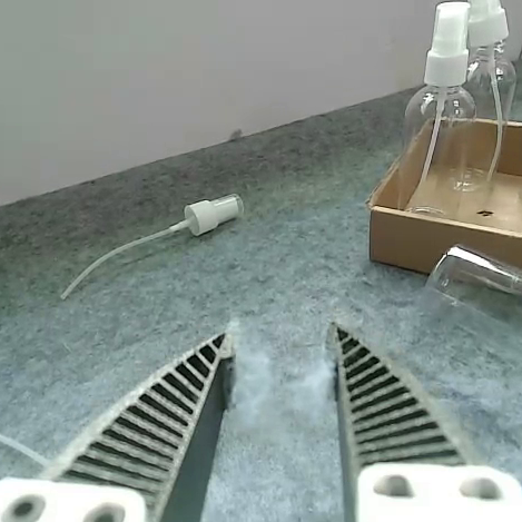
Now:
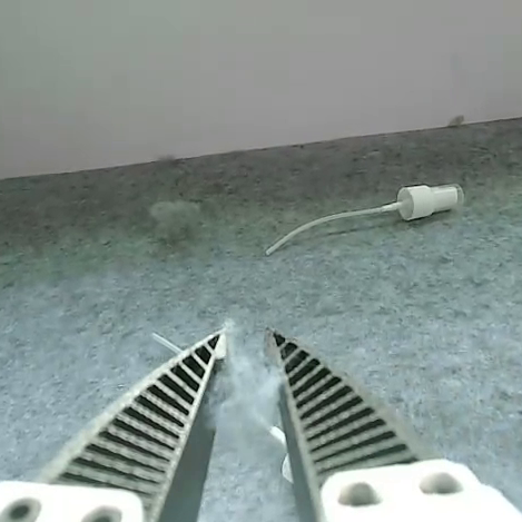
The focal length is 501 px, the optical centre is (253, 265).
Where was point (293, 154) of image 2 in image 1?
[84, 191]
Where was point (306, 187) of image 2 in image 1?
[100, 222]
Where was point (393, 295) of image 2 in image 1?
[189, 310]
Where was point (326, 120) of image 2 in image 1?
[112, 153]
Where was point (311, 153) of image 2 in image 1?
[102, 187]
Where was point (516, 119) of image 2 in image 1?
[286, 126]
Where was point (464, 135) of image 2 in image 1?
[243, 146]
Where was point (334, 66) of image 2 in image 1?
[104, 100]
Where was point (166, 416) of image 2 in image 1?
on the gripper
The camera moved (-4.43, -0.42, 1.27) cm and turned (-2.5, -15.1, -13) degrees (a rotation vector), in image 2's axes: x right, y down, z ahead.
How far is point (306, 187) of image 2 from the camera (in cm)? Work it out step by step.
Same point in image 1: (100, 222)
Lens distortion: small
With the camera's turn undone = (100, 222) rotated by (2.5, 15.1, 13) degrees = (250, 185)
Disparity in x = 250 - 306 = -56 px
Pixels from centre = 250 - 253 = -3 px
Depth = (focal length * move right - pixels from centre * move ahead) / disparity = (501 * (-4.43) - (-3) * 1.27) / (-56) = (-2219.43 - (-3.81)) / (-56) = -2215.62 / (-56) = 39.6 cm
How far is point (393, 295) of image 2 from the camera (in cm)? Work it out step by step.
Same point in image 1: (189, 310)
Lens distortion: small
With the camera's turn undone = (189, 310) rotated by (2.5, 15.1, 13) degrees = (315, 288)
Disparity in x = 315 - 393 = -78 px
Pixels from centre = 315 - 253 = 62 px
Depth = (focal length * move right - pixels from centre * move ahead) / disparity = (501 * (-4.43) - 62 * 1.27) / (-78) = (-2219.43 - 78.74) / (-78) = -2298.17 / (-78) = 29.5 cm
